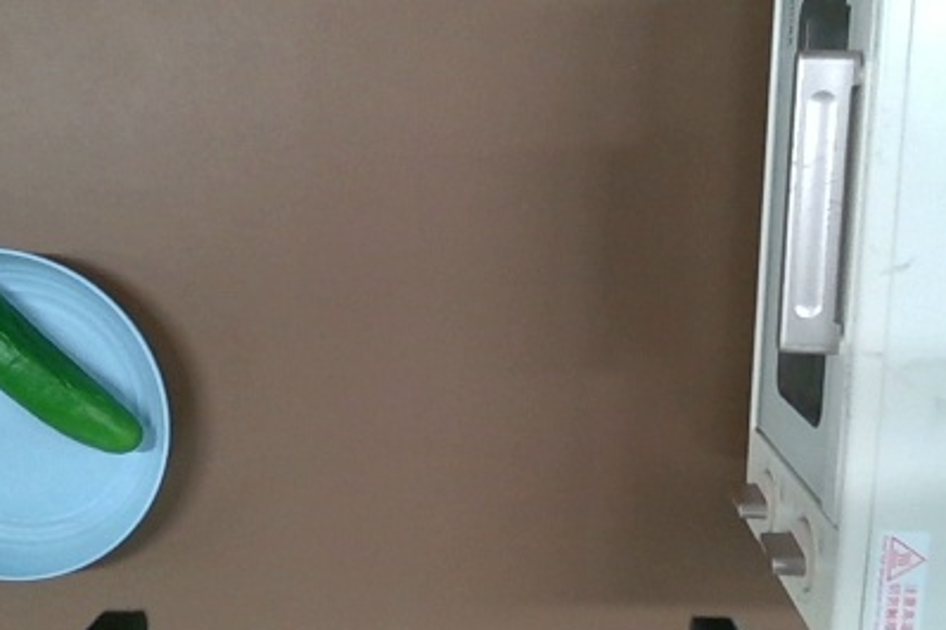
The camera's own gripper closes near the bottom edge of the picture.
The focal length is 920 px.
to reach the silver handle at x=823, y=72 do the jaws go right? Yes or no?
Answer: yes
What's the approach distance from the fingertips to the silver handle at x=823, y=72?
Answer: approx. 10.1 in
